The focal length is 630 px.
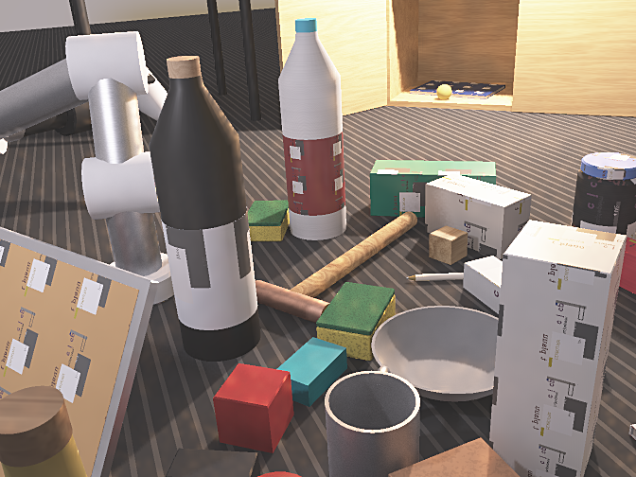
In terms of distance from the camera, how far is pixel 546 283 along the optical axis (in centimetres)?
43.1

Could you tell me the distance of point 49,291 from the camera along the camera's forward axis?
0.509 meters

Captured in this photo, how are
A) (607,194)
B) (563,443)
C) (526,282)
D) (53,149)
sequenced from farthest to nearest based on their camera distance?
1. (53,149)
2. (607,194)
3. (563,443)
4. (526,282)

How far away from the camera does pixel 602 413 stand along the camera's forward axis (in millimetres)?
572

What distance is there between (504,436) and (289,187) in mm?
531

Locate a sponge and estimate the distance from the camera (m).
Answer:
[356,317], 0.672 m

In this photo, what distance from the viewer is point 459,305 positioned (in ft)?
2.479

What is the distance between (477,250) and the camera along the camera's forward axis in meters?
0.883

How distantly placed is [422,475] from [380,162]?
65.4 centimetres

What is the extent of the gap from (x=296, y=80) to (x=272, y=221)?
21.1 centimetres

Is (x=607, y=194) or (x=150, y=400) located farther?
(x=607, y=194)

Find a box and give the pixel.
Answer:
(477, 212)

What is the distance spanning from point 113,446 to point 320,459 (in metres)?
0.177

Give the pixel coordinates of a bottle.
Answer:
(204, 219)

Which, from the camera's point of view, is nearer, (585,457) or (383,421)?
(585,457)

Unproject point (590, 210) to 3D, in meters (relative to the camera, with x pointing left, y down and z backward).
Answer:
(-0.350, -0.036, -0.810)

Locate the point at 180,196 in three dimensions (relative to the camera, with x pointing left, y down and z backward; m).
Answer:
(0.131, -0.040, -0.601)

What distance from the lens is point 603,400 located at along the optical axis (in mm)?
587

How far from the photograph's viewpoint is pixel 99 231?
1.025 m

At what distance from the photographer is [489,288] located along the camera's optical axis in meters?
0.737
